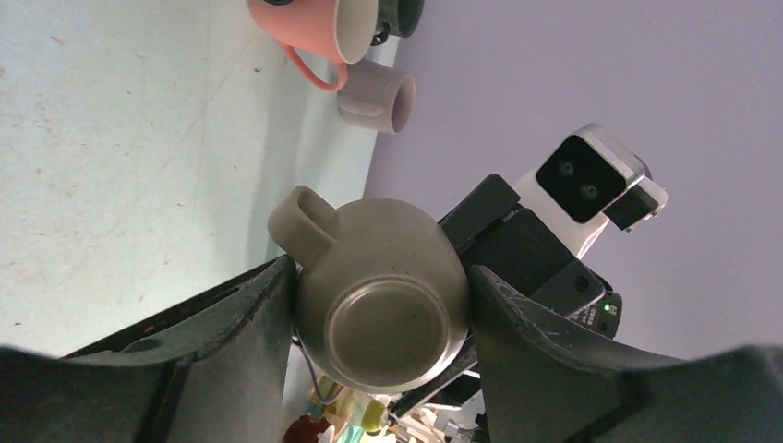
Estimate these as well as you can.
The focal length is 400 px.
**Question:** How much is the width of the handle @ (303, 212)? No need to be exact.
**Answer:** Best guess: 2 centimetres.

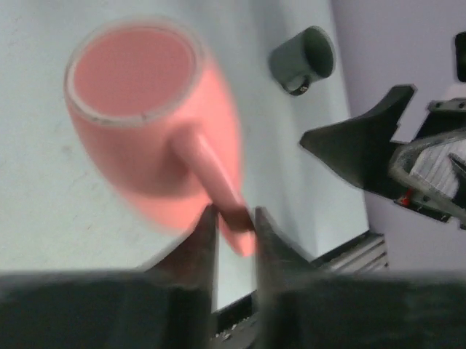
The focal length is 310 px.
**Question:** How much is the width of the dark grey mug? No need to be exact.
**Answer:** Best guess: 12 centimetres.

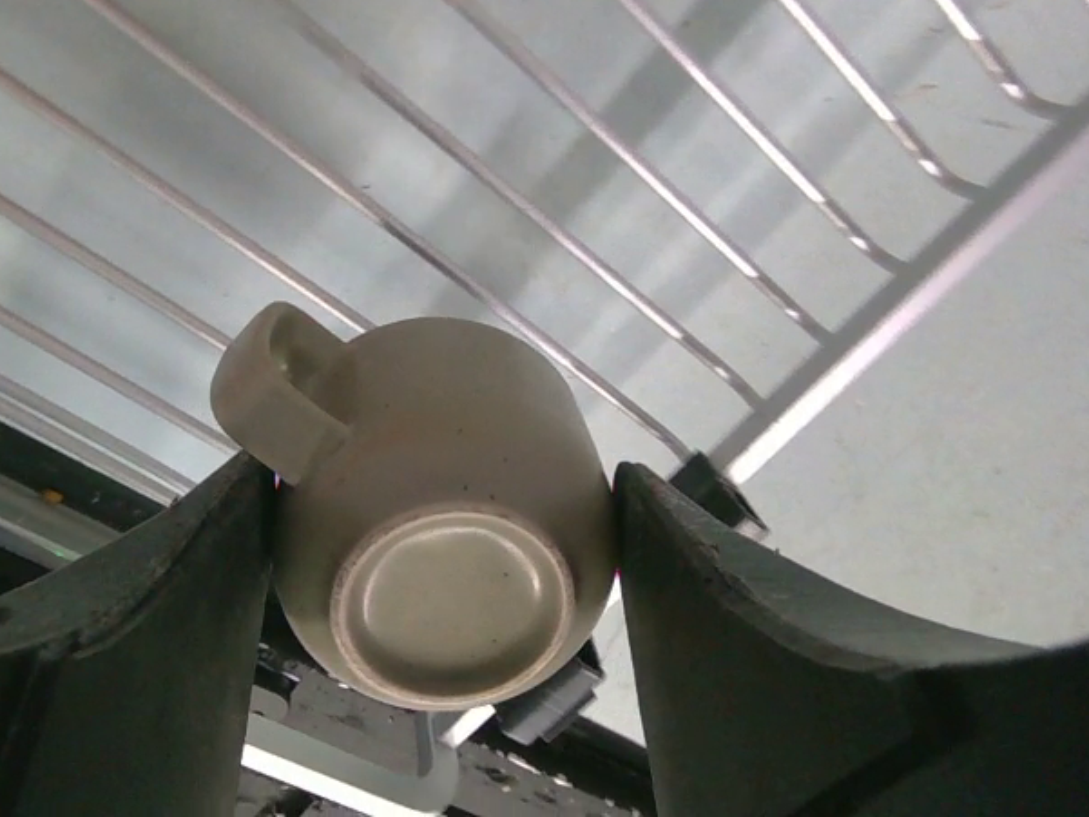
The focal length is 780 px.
**Question:** How much is the width of the cream mug @ (443, 553)? No need to be exact.
**Answer:** Best guess: 6 centimetres.

